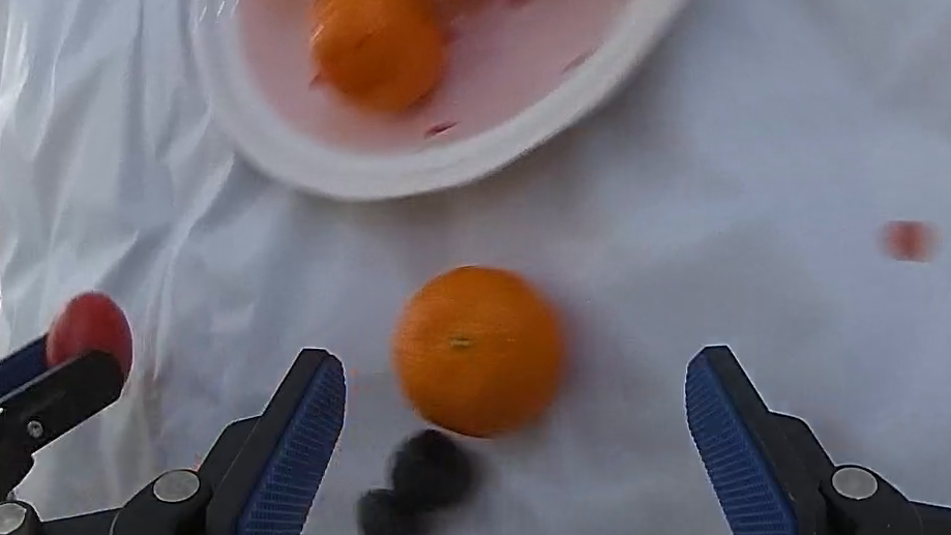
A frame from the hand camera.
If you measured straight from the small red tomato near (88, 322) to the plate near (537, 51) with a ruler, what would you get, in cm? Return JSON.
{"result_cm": 16.9}
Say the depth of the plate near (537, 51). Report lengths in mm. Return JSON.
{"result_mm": 188}
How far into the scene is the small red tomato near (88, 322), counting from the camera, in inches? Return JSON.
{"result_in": 6.8}
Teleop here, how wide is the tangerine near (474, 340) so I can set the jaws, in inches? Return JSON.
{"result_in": 1.8}
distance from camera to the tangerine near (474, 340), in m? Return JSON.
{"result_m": 0.152}
